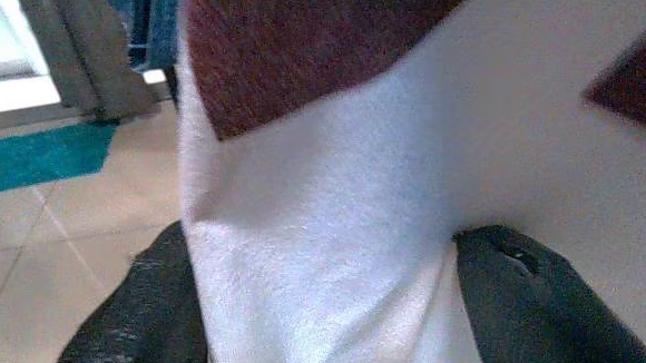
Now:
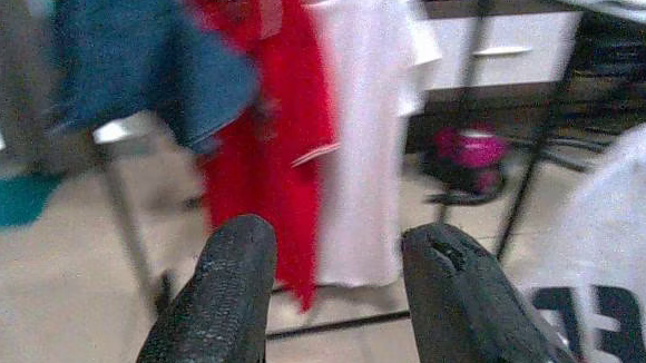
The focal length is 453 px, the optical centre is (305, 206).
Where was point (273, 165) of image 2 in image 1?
hidden
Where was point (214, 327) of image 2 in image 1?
on the gripper
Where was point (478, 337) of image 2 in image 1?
on the gripper
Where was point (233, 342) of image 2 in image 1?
on the gripper
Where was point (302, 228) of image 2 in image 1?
hidden
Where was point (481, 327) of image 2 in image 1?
on the gripper
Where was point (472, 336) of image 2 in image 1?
on the gripper
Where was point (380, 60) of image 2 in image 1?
out of view
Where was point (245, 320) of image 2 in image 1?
on the gripper
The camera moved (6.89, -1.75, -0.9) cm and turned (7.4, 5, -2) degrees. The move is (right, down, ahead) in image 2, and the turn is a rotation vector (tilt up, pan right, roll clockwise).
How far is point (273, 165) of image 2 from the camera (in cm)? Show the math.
In image 1: hidden, so can't triangulate
Depth by eye ≈ 77.6 cm
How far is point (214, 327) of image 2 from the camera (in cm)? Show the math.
In image 1: it moves with the camera, so can't triangulate
Depth by eye ≈ 6.1 cm
